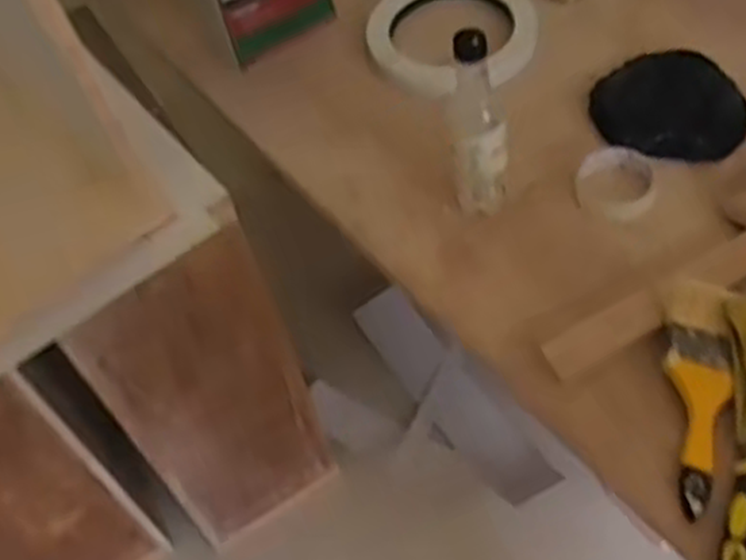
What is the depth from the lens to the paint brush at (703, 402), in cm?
76.6
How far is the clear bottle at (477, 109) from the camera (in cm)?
87.3
